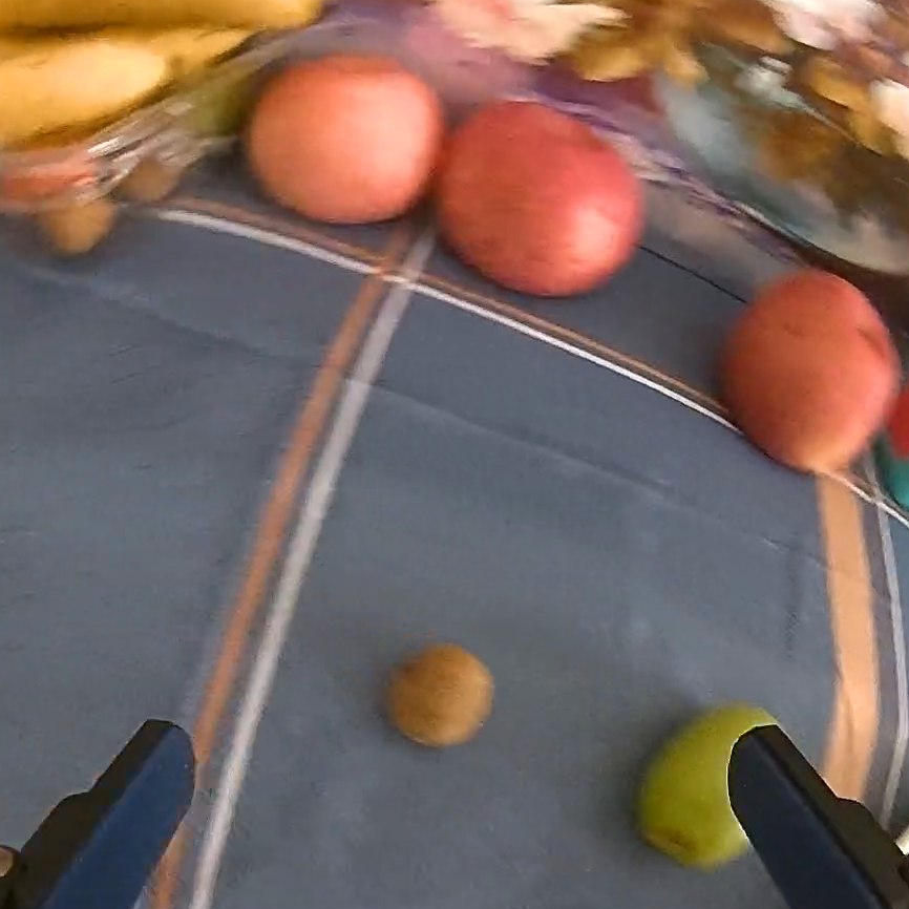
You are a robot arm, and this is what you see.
- Compared with the green fruit at x=686, y=818, which side is the brown speckled fruit at x=436, y=695 on in the image, left or right?
= left
- Does the brown speckled fruit at x=436, y=695 have a width below 1 centimeter?
= no
